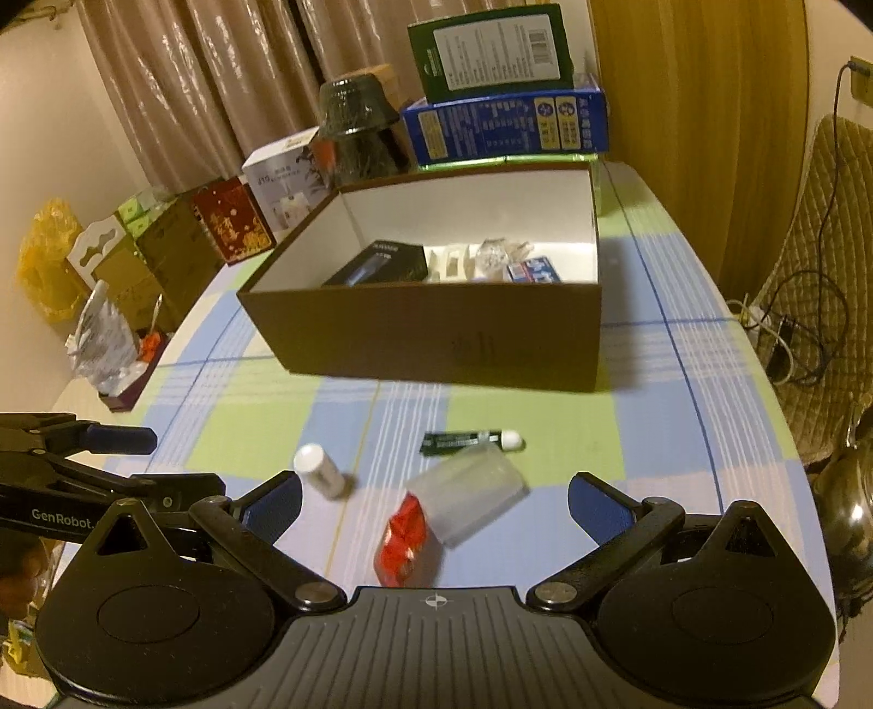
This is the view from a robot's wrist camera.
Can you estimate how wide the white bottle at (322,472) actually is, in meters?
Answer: 0.028 meters
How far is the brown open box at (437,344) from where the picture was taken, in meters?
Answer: 0.348 meters
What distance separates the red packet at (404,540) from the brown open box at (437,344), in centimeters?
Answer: 16.7 centimeters
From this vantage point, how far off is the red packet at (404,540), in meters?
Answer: 0.253 meters
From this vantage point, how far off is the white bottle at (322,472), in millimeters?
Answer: 306 millimeters
